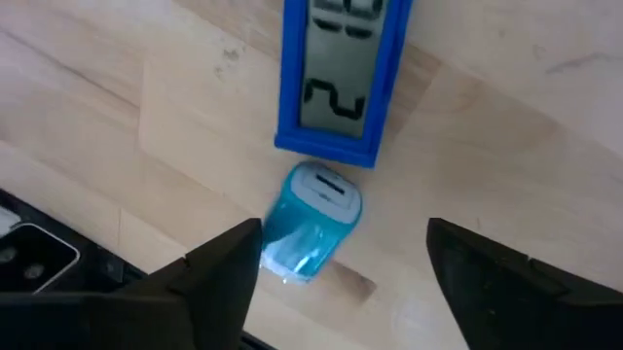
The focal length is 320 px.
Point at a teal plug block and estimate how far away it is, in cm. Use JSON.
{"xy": [311, 223], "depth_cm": 10.5}
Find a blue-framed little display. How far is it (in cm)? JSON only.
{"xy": [343, 72], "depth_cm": 9.5}
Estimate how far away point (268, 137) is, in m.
0.129
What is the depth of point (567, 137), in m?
0.096
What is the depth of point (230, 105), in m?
0.128
